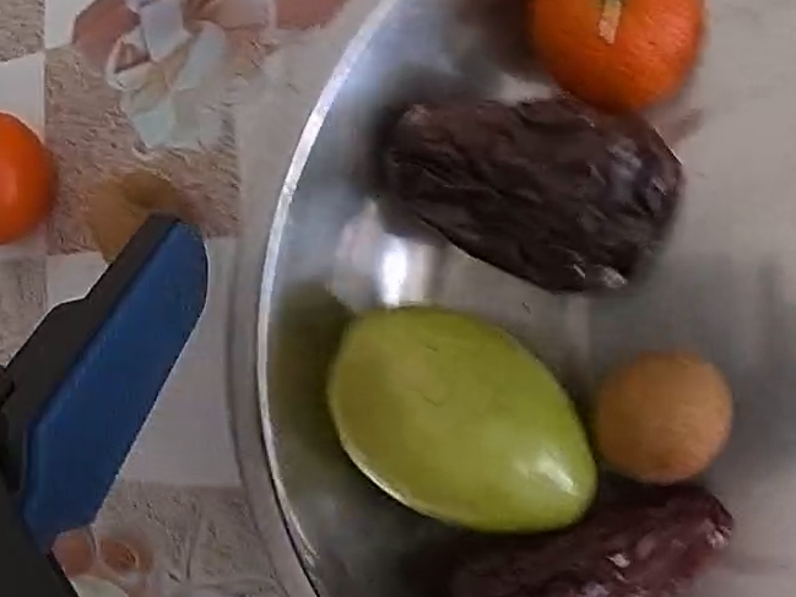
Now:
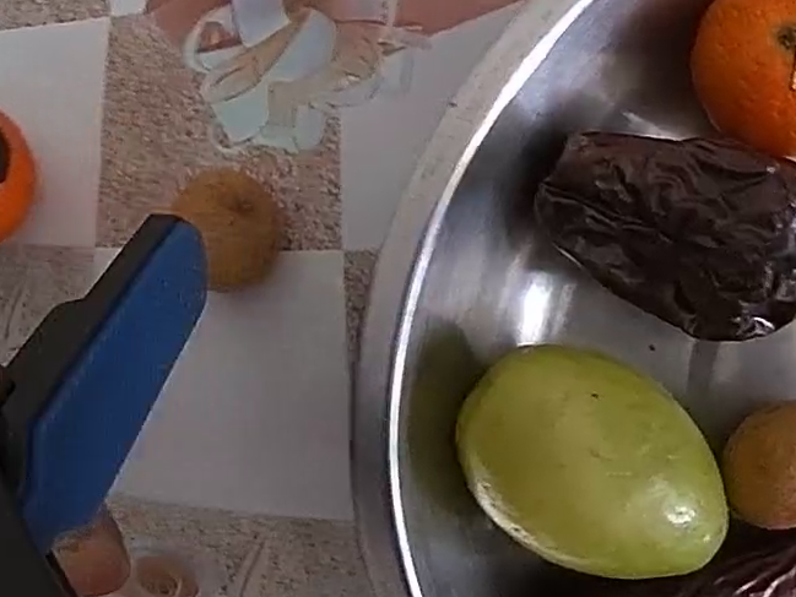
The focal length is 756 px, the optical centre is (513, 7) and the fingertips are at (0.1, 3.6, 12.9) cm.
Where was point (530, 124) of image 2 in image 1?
[371, 99]
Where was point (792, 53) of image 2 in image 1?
[608, 6]
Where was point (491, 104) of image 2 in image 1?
[325, 85]
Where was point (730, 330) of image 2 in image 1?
[573, 279]
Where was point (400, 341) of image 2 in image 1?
[262, 312]
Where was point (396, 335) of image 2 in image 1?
[258, 306]
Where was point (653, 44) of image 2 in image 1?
[495, 12]
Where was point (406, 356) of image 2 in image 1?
[269, 325]
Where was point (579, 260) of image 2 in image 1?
[430, 223]
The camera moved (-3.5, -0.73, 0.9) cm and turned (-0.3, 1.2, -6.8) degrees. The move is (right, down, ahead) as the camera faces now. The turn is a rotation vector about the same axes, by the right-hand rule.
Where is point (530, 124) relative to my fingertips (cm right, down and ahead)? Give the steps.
Match in image 1: (371, 99)
Lens distortion: small
Corrected for the turn = (371, 99) rotated by (0.3, -1.2, 6.8) degrees = (345, 77)
Shift in x = 345 − 530 = -185 px
Pixels from centre = 345 − 513 = -168 px
Depth = (focal length × move right − pixels from centre × move ahead) ÷ shift = (756 × (-3.5) − (-168) × 0.9) ÷ (-185) = (-2646 − (-151.2)) ÷ (-185) = -2494.8 ÷ (-185) = 13.5 cm
Right of the camera = (x − centre x) × depth ÷ focal length = (530 − 513) × 13.5 ÷ 756 = 0.3 cm
Down from the camera = (y − centre y) × depth ÷ focal length = (124 − 7) × 13.5 ÷ 756 = 2.1 cm
From the fingertips = (right, down, depth) − fingertips = (0.3, 2.1, 13.5) − (0.1, 3.6, 12.9) = (0.2, -1.5, 0.6) cm
Between the fingers? maybe
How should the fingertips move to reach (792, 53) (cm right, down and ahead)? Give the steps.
Match in image 1: (608, 6)
Lens distortion: small
Corrected for the turn = (608, 6) rotated by (0.3, -1.2, 6.8) degrees = (592, 12)
Shift in x = 592 − 792 = -200 px
Pixels from centre = 592 − 513 = 79 px
Depth = (focal length × move right − pixels from centre × move ahead) ÷ shift = (756 × (-3.5) − 79 × 0.9) ÷ (-200) = (-2646 − 71.1) ÷ (-200) = -2717.1 ÷ (-200) = 13.6 cm
Right of the camera ≈ 5.3 cm
Down from the camera ≈ 0.9 cm
From the fingertips = (right, down, depth) − fingertips = (5.3, 0.9, 13.6) − (0.1, 3.6, 12.9) = (5.2, -2.7, 0.7) cm
Between the fingers? no
